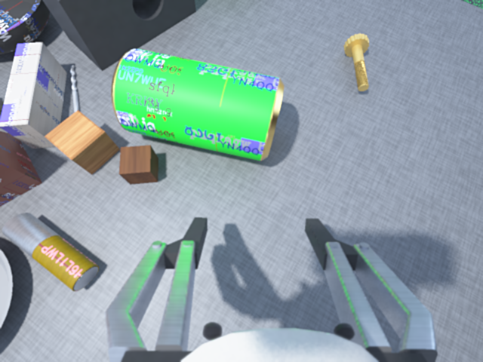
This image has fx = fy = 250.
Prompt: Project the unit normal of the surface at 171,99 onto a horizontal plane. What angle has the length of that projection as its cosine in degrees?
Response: 55

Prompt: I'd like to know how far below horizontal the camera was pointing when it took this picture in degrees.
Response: 69

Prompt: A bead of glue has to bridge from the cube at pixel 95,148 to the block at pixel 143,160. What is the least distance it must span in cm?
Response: 1.5

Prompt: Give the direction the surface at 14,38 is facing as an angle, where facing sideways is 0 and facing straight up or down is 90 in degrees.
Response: 10

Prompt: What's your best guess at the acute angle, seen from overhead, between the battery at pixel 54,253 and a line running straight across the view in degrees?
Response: 33

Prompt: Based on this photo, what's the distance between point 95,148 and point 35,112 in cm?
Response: 5.7

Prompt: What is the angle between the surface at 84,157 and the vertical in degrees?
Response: 0

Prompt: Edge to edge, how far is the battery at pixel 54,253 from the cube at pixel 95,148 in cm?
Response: 4.9

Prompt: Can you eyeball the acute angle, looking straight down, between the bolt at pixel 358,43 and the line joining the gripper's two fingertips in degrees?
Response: 88

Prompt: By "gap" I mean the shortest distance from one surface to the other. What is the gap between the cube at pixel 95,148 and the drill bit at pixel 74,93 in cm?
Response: 2.4

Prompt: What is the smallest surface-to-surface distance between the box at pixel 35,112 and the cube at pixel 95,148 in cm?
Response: 1.3

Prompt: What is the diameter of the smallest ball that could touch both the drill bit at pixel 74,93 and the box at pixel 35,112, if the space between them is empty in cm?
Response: 0.4

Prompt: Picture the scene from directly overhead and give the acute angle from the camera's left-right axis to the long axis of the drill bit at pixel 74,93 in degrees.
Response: 73

